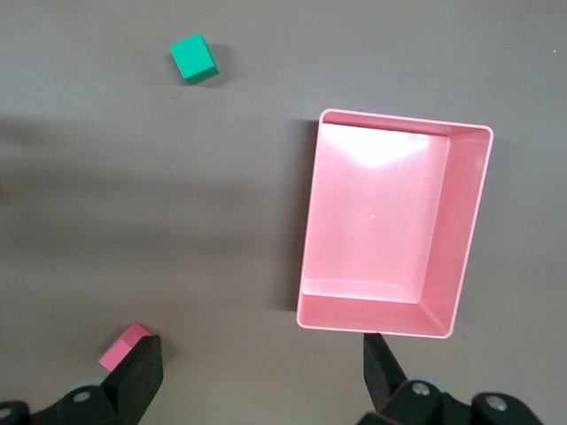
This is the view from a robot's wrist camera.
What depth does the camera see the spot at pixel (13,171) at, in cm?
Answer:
around 56.5 centimetres
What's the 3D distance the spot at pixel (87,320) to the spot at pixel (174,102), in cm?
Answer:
around 42.4 centimetres
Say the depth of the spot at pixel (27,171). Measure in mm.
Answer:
around 565 millimetres
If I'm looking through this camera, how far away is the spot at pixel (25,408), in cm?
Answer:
around 9.8 centimetres
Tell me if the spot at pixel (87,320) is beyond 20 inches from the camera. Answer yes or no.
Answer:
yes
